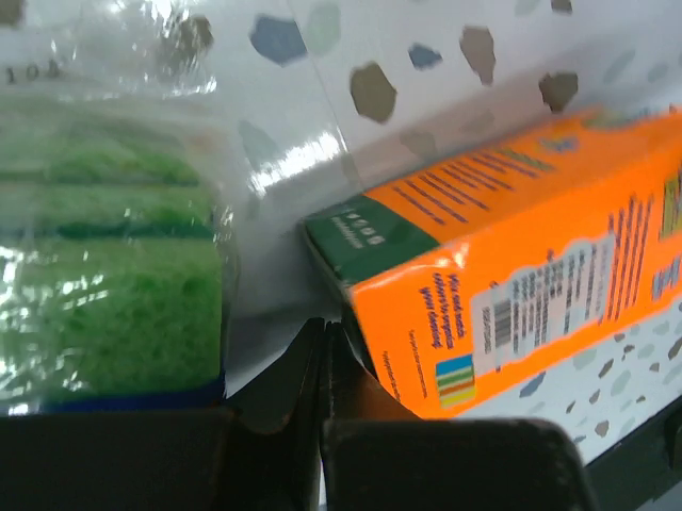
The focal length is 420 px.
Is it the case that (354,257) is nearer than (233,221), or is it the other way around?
(354,257)

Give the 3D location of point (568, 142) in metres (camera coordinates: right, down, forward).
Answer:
(0.070, -0.037, 0.131)

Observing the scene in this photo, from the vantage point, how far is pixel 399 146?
140 mm

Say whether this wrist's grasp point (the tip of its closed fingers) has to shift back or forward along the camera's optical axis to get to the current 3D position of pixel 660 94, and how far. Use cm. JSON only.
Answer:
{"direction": "forward", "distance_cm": 2.8}

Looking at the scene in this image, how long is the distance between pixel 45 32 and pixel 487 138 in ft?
0.44

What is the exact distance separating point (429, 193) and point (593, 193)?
0.144 feet

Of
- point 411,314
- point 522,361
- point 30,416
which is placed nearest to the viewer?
point 30,416

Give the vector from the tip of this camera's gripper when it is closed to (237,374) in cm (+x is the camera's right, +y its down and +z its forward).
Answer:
(-3.3, 1.8, 0.5)

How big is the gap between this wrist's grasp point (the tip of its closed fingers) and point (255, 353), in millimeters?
28

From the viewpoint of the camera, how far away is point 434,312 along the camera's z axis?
0.11 meters

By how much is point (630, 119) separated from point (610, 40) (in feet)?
0.14

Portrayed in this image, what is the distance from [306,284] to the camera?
0.488ft

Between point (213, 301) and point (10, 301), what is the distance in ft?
0.12

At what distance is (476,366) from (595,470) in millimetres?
266

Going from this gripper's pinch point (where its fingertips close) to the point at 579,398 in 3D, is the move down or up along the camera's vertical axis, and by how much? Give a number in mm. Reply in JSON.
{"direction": "down", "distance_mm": 63}

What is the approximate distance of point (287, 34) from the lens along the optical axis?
0.11 meters

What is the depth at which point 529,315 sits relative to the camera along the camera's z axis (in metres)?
0.12

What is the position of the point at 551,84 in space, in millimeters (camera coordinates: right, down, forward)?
(76, -65, 153)

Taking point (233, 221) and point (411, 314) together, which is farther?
point (233, 221)

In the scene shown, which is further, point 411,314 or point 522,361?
point 522,361

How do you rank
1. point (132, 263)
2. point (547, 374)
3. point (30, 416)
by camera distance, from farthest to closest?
point (547, 374) → point (132, 263) → point (30, 416)

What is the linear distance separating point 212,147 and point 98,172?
3.5cm

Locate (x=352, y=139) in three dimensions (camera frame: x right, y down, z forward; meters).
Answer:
(0.001, -0.038, 0.133)

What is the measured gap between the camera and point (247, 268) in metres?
0.14

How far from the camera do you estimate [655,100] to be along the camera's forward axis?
0.18 m

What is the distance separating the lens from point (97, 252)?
0.261 ft

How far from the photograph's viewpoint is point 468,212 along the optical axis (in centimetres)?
11.2
